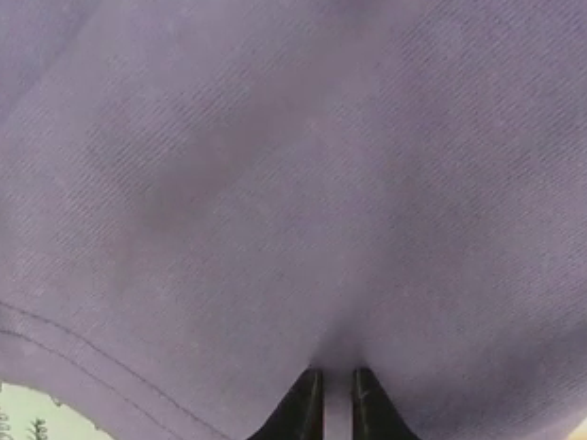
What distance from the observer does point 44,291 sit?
15.2cm

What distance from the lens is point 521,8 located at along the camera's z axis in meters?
0.11

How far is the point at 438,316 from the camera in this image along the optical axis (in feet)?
0.46

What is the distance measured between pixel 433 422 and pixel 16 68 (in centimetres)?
10.4

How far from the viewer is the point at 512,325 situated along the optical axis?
13.7cm

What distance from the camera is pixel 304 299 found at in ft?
0.47

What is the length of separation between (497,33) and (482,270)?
43 mm

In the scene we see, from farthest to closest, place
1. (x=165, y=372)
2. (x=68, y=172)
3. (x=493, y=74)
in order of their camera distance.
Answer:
1. (x=165, y=372)
2. (x=68, y=172)
3. (x=493, y=74)

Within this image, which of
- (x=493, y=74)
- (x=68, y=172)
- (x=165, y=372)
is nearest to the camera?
(x=493, y=74)

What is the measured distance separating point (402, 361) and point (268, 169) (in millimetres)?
48

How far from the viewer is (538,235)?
126 mm

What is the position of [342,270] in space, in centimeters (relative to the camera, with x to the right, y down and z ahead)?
(0.9, 1.0, 14.0)

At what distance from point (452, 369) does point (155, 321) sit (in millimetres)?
61

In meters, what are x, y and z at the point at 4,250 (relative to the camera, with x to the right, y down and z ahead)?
(-0.056, 0.006, 0.147)

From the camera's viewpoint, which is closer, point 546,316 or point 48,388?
point 546,316

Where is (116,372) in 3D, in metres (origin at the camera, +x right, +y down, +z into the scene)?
(-0.038, 0.033, 0.162)

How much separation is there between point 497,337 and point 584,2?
0.06 m

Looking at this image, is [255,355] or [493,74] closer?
[493,74]

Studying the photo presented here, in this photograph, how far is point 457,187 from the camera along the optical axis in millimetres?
126

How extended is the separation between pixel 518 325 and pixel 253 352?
0.175ft

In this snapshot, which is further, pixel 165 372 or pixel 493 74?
pixel 165 372

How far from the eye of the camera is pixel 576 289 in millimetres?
129

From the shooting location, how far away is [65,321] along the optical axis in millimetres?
156
